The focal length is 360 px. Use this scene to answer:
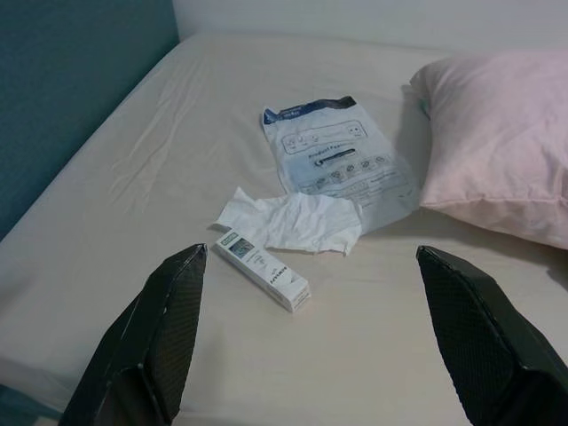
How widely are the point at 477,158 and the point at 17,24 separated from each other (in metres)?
0.602

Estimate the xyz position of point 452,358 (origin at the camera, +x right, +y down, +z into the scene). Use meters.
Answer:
(0.041, 0.036, 0.090)

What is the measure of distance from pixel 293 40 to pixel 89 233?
65.8 centimetres

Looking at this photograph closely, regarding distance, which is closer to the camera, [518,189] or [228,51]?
[518,189]

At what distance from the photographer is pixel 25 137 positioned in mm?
535

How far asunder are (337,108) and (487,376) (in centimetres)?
66.0

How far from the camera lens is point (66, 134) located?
2.021 ft

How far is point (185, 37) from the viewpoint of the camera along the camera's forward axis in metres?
0.943

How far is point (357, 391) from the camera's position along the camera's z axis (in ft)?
1.193

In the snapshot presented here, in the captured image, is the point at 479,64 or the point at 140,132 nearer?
the point at 479,64

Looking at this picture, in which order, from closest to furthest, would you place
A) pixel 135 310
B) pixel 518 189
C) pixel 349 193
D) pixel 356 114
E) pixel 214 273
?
pixel 135 310, pixel 518 189, pixel 214 273, pixel 349 193, pixel 356 114

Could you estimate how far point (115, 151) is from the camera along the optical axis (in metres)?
0.638

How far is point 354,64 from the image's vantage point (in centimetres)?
81.2

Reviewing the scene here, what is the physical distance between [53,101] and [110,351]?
0.636 metres

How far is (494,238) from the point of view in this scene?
46.6 cm

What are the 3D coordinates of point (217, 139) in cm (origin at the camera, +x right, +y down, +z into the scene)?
(-12.0, -12.6, 65.8)

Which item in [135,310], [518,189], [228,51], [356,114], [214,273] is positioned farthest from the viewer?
[228,51]

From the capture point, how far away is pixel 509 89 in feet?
1.435

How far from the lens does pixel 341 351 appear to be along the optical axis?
389mm

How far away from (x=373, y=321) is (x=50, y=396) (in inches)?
14.71

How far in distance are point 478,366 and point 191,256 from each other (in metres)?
0.073

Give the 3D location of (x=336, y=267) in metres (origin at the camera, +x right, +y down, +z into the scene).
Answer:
(0.065, 0.071, 0.456)

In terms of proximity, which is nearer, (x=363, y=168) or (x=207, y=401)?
(x=207, y=401)
